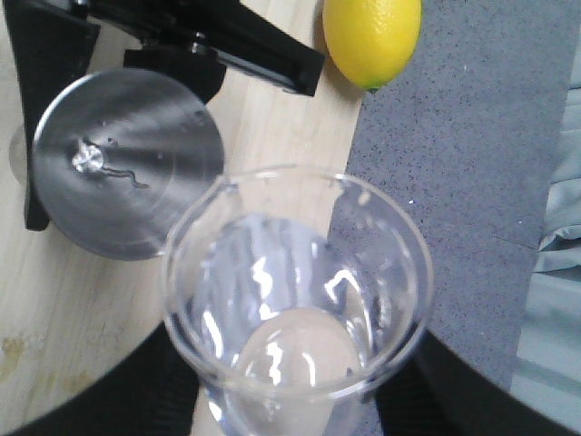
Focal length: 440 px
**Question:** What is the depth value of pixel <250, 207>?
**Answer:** About 12.5 centimetres

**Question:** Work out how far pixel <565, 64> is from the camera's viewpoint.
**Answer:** About 54.3 centimetres

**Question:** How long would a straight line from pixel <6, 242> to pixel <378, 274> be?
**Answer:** About 19.8 centimetres

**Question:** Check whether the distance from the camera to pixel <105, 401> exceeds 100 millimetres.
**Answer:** Nope

